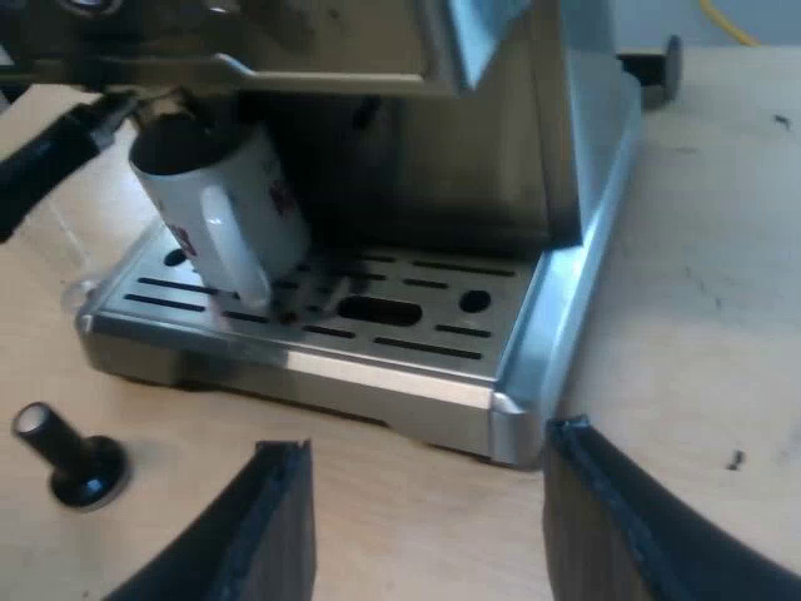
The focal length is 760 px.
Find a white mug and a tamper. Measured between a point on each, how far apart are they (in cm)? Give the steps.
White mug: pixel (220, 194), depth ≈ 42.8 cm
Tamper: pixel (90, 475), depth ≈ 47.2 cm
Gap across the image ≈ 18.8 cm
Depth gap = 47.2 - 42.8 = 4.4 cm
Distance = √(gap across the image² + depth gap²) = √(18.8² + 4.4²) = 19.3 cm
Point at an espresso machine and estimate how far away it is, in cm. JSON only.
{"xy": [454, 137], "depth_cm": 43.3}
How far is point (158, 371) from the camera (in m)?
0.513
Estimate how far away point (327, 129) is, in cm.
46.5
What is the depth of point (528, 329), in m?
0.426
